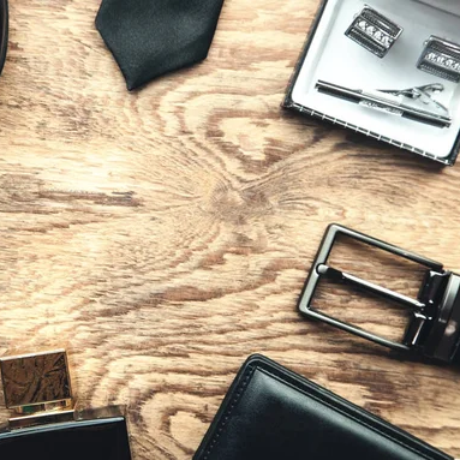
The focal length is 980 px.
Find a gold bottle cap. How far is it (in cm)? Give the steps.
Location: (37, 387)
Opposite edges: (16, 356), (59, 419)
Span in pixels = sqrt((59 - 16)^2 + (419 - 356)^2) = 76 px
True span: about 3.1 cm
Depth = focal length * true span / span in pixels = 980 * 3.1 / 76 = 40.0 cm
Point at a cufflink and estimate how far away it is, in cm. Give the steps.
Location: (374, 31)
Opposite edges: (353, 21), (393, 42)
Span in pixels = sqrt((393 - 353)^2 + (42 - 21)^2) = 45 px
True span: about 1.8 cm
Depth = focal length * true span / span in pixels = 980 * 1.8 / 45 = 39.2 cm
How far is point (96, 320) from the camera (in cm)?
41.2
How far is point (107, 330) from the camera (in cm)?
41.2
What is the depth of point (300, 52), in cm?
40.7
